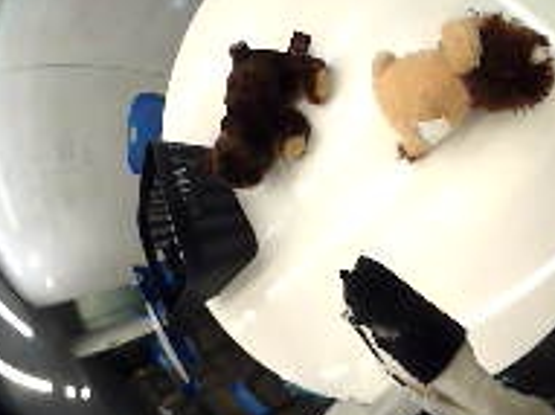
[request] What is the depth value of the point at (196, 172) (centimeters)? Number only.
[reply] 40.7
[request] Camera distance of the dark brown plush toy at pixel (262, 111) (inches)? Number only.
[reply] 10.6
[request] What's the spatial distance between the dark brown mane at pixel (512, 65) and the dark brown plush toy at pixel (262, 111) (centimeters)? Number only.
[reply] 26.0
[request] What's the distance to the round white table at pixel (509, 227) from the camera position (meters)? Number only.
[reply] 0.123
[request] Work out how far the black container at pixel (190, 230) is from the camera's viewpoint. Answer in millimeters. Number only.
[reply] 332
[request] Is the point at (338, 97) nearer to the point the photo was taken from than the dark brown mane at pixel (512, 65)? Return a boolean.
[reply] False
